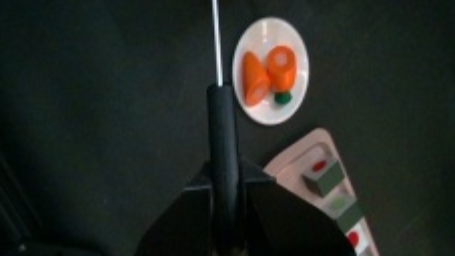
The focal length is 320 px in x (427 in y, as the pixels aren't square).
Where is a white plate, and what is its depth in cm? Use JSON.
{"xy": [261, 37], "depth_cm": 37.9}
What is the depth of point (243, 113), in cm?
38.9
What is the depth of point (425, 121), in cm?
42.8
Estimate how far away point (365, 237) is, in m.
0.410
